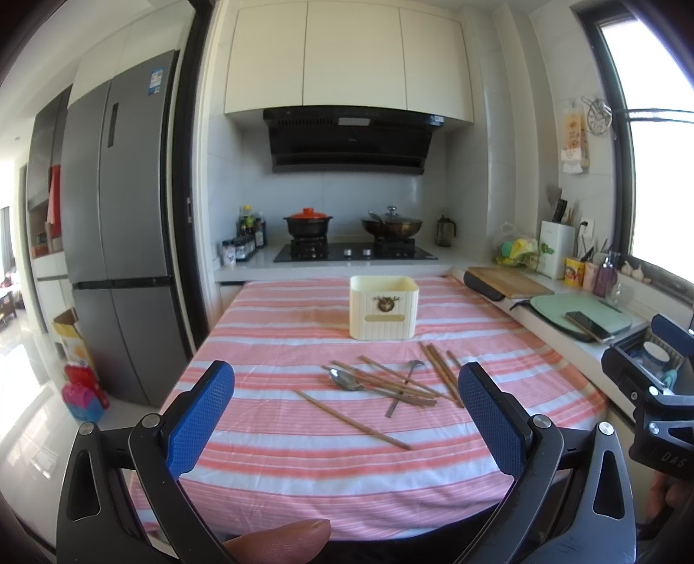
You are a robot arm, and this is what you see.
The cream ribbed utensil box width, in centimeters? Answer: About 15.8 centimeters across.
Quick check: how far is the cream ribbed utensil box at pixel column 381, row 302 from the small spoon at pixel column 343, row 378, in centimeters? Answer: The distance is about 20.5 centimeters.
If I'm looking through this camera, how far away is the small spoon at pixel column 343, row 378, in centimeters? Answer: Its depth is about 47.9 centimeters.
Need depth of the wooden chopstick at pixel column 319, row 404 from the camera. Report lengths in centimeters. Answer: I'd say 42.5 centimeters.
